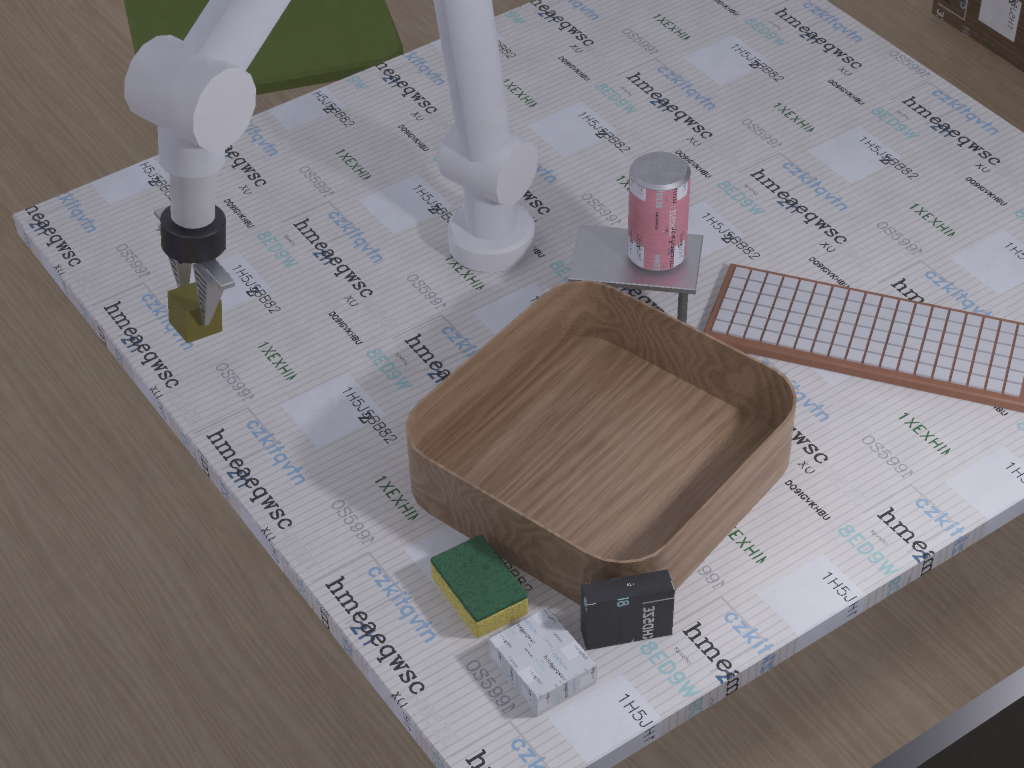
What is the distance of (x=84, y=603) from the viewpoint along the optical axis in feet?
9.474

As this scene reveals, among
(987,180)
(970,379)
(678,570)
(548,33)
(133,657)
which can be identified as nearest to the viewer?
(678,570)

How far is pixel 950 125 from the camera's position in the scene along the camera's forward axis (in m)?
2.356

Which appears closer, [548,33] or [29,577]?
[548,33]

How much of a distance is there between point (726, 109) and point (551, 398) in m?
0.569

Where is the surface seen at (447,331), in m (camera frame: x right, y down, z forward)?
(-0.073, -0.060, 2.110)

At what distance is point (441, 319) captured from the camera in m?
2.124

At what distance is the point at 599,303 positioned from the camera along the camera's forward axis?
2.053 metres

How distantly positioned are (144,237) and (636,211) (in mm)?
620

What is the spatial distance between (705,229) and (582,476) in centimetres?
42.8

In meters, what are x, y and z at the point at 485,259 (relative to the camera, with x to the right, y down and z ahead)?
(-0.031, -0.145, 2.160)

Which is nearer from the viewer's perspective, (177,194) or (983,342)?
(177,194)

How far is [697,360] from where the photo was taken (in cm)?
200.5

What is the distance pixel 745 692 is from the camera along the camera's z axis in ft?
8.985

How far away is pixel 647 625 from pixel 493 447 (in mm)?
296

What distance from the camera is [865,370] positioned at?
2030mm

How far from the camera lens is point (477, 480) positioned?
194.3 cm
